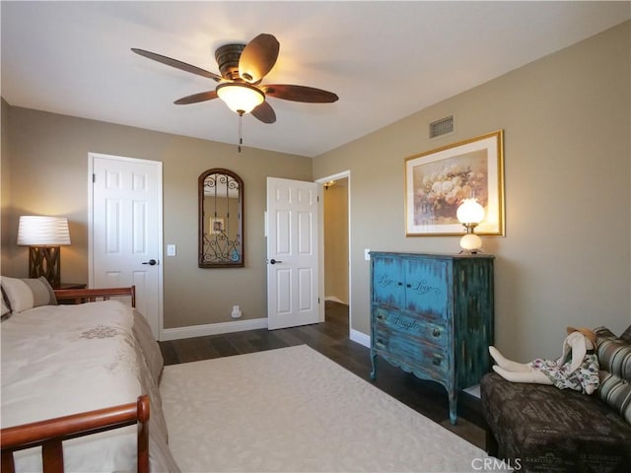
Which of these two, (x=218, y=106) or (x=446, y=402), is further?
(x=218, y=106)

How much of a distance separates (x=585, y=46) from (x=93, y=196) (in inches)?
175

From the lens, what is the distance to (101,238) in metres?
3.46

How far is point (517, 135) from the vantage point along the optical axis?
229 centimetres

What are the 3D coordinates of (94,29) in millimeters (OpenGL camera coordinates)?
(-1346, 1262, -1895)

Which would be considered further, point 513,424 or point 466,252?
point 466,252

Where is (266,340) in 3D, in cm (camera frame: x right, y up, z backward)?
(-60, -129, -385)

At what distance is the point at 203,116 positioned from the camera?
3.27 metres

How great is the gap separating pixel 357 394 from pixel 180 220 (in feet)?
9.44

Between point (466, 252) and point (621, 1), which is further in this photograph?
point (466, 252)

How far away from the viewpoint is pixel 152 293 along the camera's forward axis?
372cm

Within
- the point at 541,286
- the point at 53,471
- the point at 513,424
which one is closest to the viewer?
the point at 53,471

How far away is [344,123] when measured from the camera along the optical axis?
3.45m

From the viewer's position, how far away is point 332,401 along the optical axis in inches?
93.4

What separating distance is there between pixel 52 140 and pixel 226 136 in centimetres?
177

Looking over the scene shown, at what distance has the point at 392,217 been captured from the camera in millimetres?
3395

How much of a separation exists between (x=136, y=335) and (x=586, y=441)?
2464mm

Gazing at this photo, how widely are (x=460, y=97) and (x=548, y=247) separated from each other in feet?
4.74

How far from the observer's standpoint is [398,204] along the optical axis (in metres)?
3.31

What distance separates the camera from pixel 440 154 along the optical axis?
2850 mm

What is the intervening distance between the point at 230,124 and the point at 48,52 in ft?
5.30

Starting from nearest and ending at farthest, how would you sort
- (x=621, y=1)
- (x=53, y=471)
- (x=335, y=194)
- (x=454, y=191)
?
(x=53, y=471)
(x=621, y=1)
(x=454, y=191)
(x=335, y=194)

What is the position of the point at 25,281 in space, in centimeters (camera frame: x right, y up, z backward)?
(-224, -35, -241)
